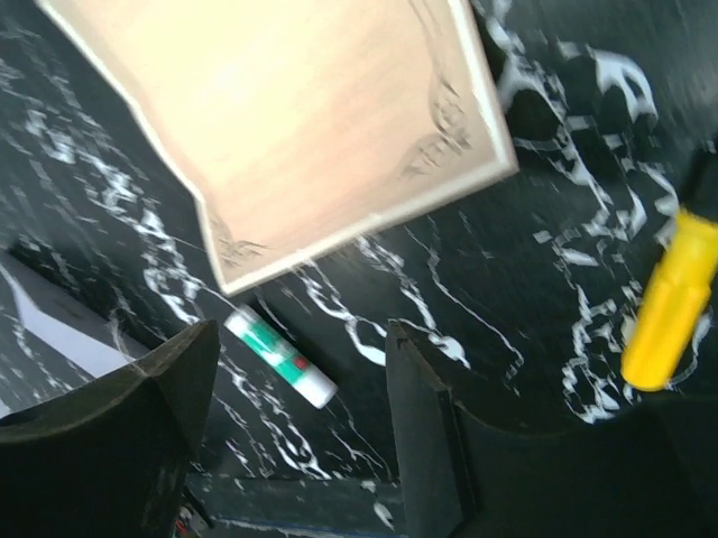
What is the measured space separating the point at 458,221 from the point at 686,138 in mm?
88

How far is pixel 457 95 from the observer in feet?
0.59

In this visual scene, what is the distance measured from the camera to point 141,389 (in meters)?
0.09

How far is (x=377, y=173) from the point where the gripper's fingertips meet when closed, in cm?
8.9

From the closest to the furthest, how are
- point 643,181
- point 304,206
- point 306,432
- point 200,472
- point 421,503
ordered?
point 421,503
point 643,181
point 304,206
point 306,432
point 200,472

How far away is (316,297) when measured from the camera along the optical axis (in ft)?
0.95

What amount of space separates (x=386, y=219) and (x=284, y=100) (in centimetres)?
8.1

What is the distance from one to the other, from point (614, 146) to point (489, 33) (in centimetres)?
6.1

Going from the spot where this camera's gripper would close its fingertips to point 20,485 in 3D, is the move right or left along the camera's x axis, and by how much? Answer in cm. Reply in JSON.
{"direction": "left", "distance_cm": 1.8}

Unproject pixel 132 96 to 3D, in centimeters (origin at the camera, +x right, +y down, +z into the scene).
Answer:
(-12.9, -9.8, 26.9)

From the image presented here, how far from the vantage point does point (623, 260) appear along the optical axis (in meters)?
0.20

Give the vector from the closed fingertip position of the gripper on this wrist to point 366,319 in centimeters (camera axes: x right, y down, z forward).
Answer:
(2.2, 1.0, 13.4)

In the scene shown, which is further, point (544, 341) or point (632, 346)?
point (544, 341)

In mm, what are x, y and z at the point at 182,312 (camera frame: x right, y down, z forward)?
(-135, 33, 361)

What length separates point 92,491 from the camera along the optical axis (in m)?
0.06

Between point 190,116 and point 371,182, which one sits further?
point 190,116

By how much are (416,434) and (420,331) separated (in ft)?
0.55

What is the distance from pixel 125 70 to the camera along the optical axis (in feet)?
0.85

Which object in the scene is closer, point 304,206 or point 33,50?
point 304,206

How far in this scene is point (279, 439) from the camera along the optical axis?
1.291ft

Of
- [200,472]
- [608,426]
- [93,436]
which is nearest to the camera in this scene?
[608,426]

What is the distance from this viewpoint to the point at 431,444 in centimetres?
9.1

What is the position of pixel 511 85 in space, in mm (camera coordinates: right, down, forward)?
(57, -69, 188)

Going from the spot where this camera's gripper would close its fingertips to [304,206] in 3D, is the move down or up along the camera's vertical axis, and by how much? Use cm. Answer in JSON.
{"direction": "up", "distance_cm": 5.0}

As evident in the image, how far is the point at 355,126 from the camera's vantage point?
21.5 centimetres

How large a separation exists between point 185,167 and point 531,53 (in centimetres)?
19.2

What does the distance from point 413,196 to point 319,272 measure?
0.10 meters
